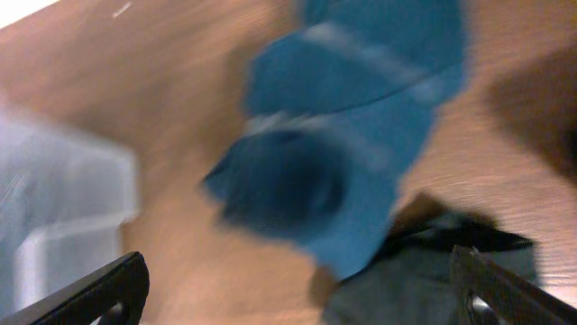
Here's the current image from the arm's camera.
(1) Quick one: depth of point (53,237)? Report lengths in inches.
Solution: About 11.9 in.
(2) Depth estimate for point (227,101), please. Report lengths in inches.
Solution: About 11.1 in.
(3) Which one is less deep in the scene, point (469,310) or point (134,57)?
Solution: Point (469,310).
